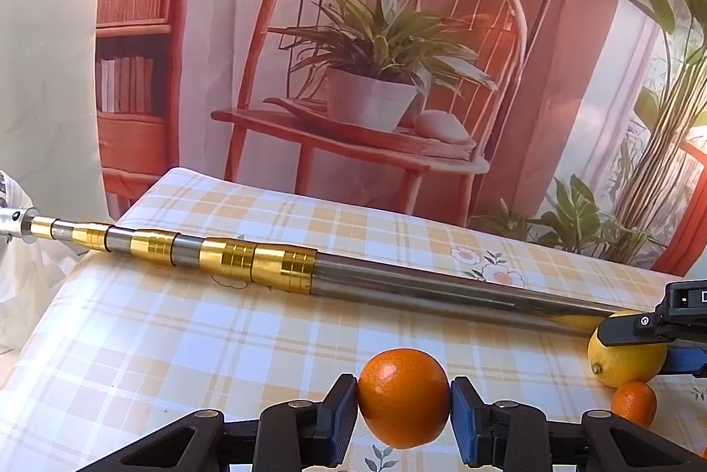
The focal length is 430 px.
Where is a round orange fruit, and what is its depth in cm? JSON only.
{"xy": [404, 391], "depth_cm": 13.7}
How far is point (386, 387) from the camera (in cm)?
13.8
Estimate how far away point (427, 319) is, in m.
0.292
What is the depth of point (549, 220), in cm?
73.2
